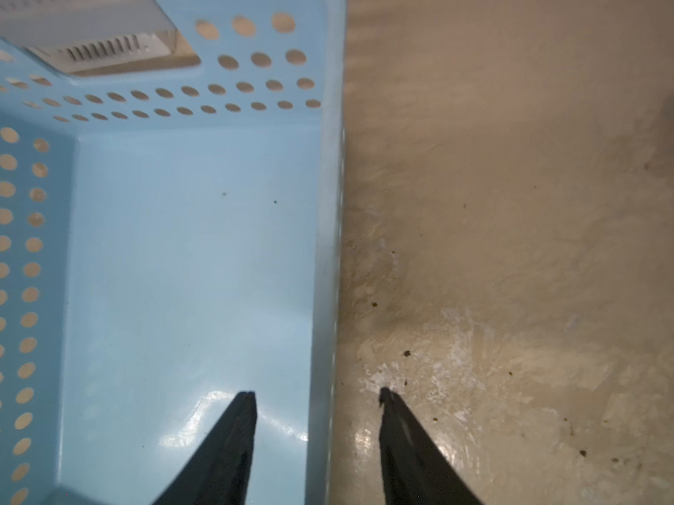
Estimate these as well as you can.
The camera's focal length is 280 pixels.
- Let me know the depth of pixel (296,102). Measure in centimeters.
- Pixel (296,102) has a depth from the camera of 14.9 centimeters.
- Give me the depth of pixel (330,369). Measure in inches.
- Along the camera's viewing axis, pixel (330,369) is 3.2 inches out.
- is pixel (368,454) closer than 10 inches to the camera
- yep
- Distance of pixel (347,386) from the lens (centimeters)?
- Pixel (347,386) has a depth from the camera of 16.3 centimeters.
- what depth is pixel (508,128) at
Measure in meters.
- Seen from the camera, pixel (508,128) lies at a depth of 0.155 meters.
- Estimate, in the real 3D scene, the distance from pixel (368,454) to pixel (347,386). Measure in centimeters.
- The distance of pixel (368,454) from pixel (347,386) is about 3.6 centimeters.
